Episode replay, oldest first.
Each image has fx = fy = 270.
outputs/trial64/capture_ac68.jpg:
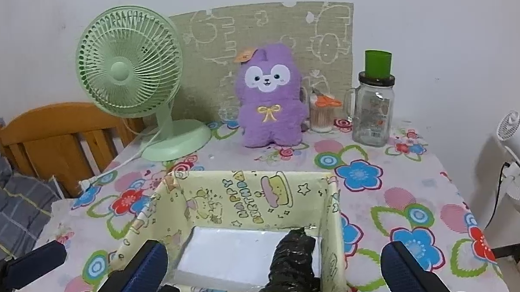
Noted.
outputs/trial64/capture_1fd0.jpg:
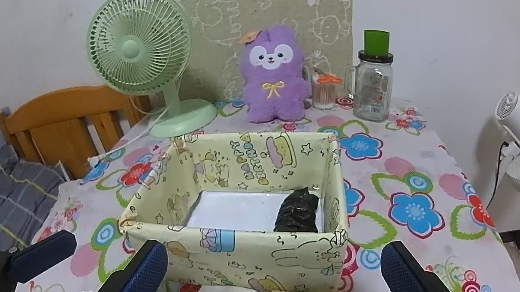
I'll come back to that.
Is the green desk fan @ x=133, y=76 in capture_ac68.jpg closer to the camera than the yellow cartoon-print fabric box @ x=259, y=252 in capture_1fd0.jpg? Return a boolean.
false
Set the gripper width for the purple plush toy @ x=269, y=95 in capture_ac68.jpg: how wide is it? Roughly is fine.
13 cm
